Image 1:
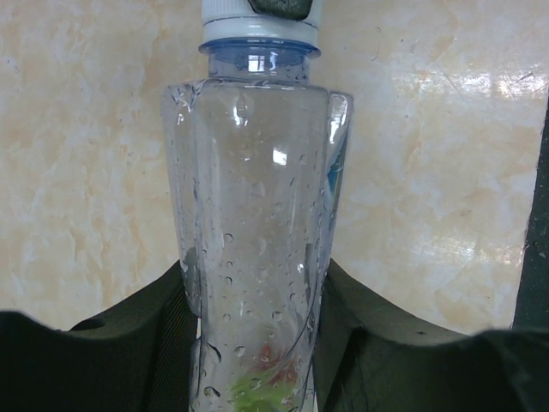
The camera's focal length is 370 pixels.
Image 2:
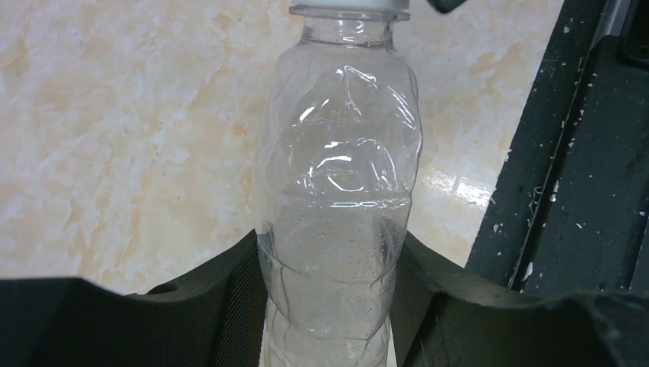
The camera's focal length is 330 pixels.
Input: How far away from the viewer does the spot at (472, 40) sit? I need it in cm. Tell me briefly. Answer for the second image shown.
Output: The depth of the spot at (472, 40) is 28.3 centimetres.
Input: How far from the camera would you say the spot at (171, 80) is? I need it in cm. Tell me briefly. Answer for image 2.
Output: The spot at (171, 80) sits 29.9 centimetres from the camera.
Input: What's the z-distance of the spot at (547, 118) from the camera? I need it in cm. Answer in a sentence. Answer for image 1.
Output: The picture puts the spot at (547, 118) at a depth of 21.0 centimetres.
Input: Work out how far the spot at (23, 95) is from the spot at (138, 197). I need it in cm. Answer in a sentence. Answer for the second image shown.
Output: Taking depth into account, the spot at (23, 95) and the spot at (138, 197) are 16.4 centimetres apart.
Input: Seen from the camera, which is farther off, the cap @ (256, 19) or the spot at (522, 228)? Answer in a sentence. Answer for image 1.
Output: Between the cap @ (256, 19) and the spot at (522, 228), the more distant from the lens is the spot at (522, 228).
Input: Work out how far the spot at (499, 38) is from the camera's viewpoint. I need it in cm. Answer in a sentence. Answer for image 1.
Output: Measured from the camera, the spot at (499, 38) is 21.2 centimetres away.
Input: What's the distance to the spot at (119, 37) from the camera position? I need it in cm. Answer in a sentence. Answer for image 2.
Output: The spot at (119, 37) appears at a camera distance of 31.5 centimetres.
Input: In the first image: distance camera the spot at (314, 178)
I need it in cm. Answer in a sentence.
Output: The distance between the lens and the spot at (314, 178) is 8.7 centimetres.
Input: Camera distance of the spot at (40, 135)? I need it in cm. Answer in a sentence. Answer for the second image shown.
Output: In camera coordinates, the spot at (40, 135) has a depth of 29.6 centimetres.
